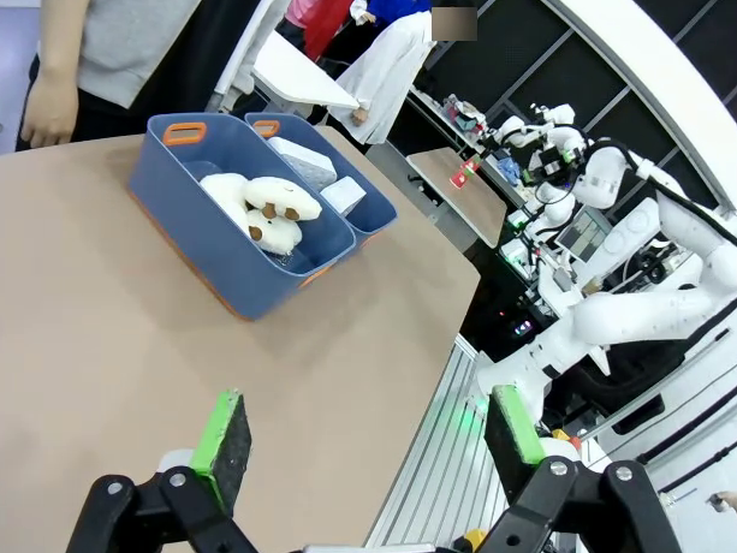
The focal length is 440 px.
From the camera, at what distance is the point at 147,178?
0.461m

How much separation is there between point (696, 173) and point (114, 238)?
180.36 inches

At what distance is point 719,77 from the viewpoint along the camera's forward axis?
277.7 centimetres

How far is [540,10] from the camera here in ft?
11.640

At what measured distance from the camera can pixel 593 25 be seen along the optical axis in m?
3.273

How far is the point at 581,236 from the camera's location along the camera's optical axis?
8.394 feet

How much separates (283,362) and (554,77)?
4293 millimetres

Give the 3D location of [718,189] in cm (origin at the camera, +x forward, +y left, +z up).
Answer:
(310.5, -329.3, 83.6)

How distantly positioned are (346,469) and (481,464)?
0.520 meters

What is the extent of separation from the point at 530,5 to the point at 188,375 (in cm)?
462.2

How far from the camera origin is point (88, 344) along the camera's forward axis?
0.331m

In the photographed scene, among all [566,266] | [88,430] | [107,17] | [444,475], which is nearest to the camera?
[88,430]

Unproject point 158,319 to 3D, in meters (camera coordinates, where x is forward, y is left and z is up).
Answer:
(0.404, 0.212, -0.042)

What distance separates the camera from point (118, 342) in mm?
356

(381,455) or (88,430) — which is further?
(381,455)

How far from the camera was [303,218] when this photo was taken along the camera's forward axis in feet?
1.862

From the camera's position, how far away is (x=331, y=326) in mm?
590

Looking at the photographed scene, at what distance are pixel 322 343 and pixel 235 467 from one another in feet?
1.449

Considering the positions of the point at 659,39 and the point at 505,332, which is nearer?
the point at 505,332

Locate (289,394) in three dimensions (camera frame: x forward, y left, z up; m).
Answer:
(0.459, 0.087, -0.129)

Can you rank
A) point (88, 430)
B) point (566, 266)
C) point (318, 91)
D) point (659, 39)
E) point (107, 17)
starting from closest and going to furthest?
point (88, 430), point (107, 17), point (318, 91), point (566, 266), point (659, 39)

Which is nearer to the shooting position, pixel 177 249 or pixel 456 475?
pixel 177 249

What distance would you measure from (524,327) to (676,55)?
9.982 feet
